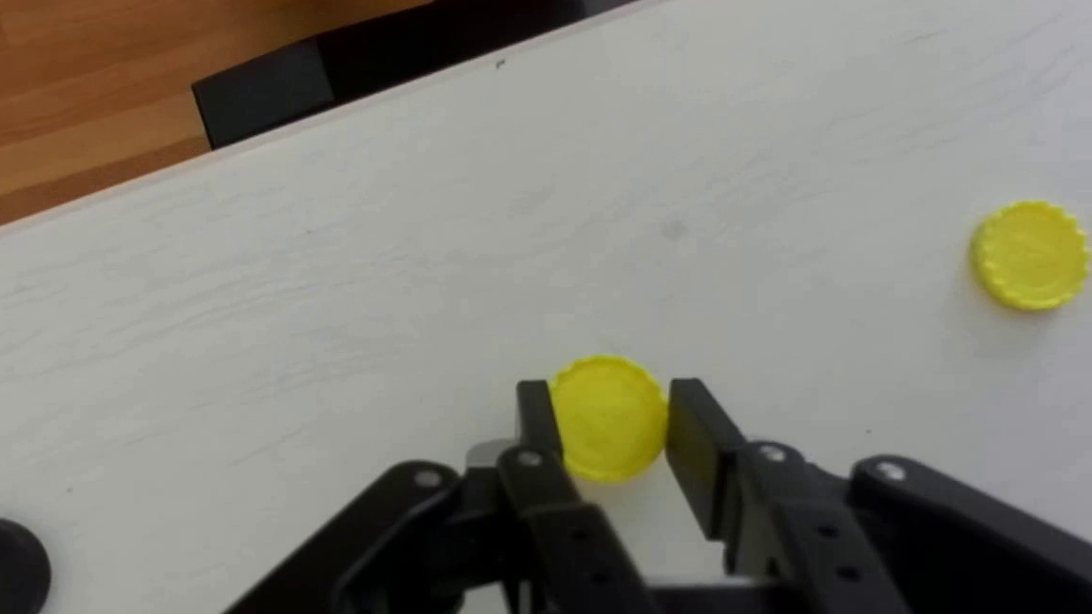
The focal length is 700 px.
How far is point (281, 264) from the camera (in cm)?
19.6
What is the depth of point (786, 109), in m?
0.207
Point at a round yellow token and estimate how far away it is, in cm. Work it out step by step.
Position in the image: (1030, 242)
Opposite edges: (1029, 201), (1029, 310)
Span in pixels = 310 − 201 = 109 px
Real span ≈ 3.2 cm
Depth = focal length × real span / span in pixels = 700 × 3.2 / 109 = 20.6 cm
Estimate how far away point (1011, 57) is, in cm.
21.1
